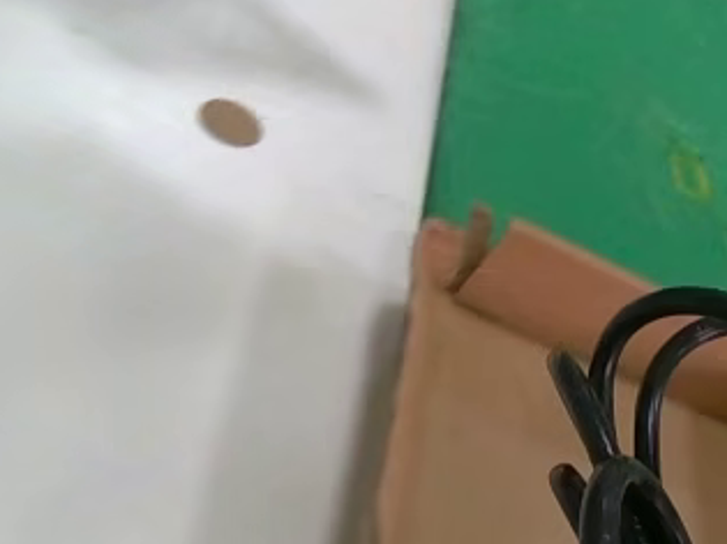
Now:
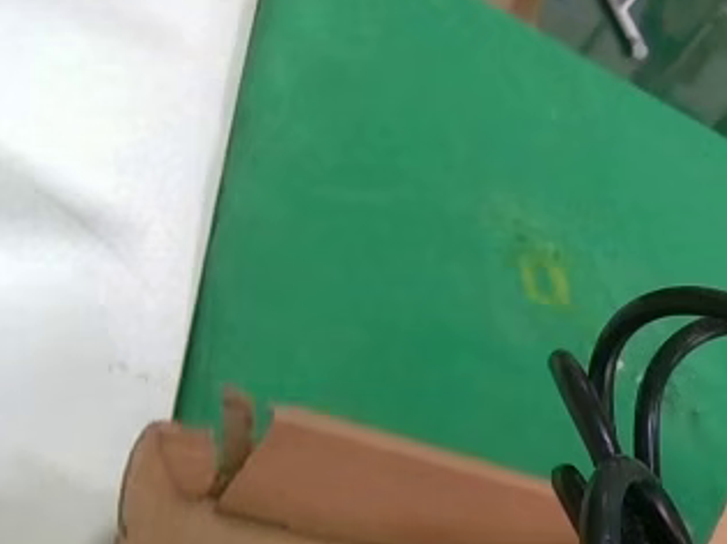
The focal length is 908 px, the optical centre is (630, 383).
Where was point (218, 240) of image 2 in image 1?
[446, 113]
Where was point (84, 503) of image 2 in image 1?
[365, 283]
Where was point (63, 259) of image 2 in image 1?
[342, 113]
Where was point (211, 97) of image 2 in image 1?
[436, 3]
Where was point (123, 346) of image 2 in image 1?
[385, 181]
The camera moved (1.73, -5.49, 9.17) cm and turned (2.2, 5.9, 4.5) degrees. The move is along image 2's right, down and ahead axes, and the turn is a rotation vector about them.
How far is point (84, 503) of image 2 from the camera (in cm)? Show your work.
In image 1: (365, 283)
Lens distortion: too large to triangulate
Depth ≈ 28.2 cm
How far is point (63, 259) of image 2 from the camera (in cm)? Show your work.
In image 1: (342, 113)
Lens distortion: too large to triangulate
Depth ≈ 33.0 cm
